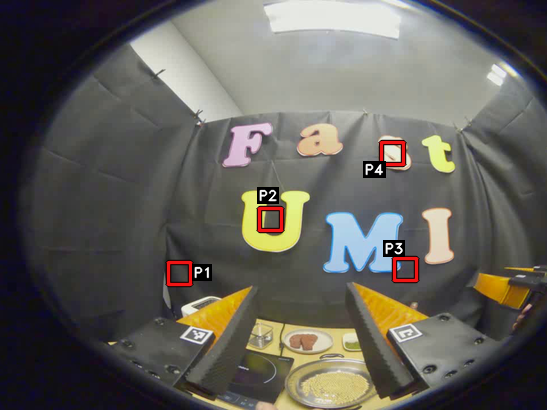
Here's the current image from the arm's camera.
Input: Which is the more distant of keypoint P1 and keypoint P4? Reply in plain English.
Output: Keypoint P1, it's more distant.
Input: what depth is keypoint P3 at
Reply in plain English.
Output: It's roughly 62.6 centimeters from the lens.
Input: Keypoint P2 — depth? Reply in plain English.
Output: Somewhere near 88.6 centimeters.
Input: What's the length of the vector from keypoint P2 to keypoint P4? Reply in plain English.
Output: Best guess: 77.7 centimeters.
